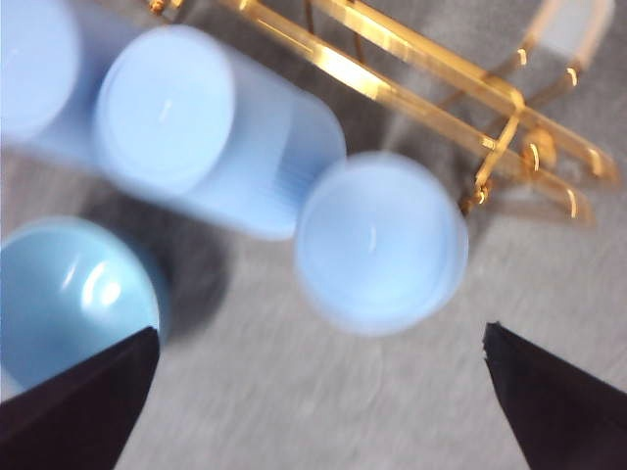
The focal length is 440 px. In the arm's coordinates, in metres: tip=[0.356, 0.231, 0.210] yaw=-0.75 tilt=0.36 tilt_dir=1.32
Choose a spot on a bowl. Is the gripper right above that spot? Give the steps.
Bowl: pixel (69, 295)
Where the gripper would land: (338, 316)
Offset right in the picture ≈ -0.205 m
Offset up in the picture ≈ -0.025 m (measured in the arm's xy plane; from this camera angle, the point appears above the landing spot)
Picture right, in the arm's axes = (cos(yaw), sin(yaw)) = (cos(-0.75), sin(-0.75)) = (0.732, -0.682)
Picture up, in the arm's axes = (-sin(yaw), cos(yaw)) = (0.682, 0.732)
Move = offset right × picture right + offset up × picture up = -0.205 × (0.732, -0.682) + (-0.025) × (0.682, 0.732) = (-0.167, 0.122) m
New position = tip + move = (0.356, 0.231) + (-0.167, 0.122) = (0.189, 0.353) m
Length of the move = √((-0.167)² + 0.122²) = 0.207 m
Lined up (within 0.02 m)? 0.207 ≥ 0.02, so no
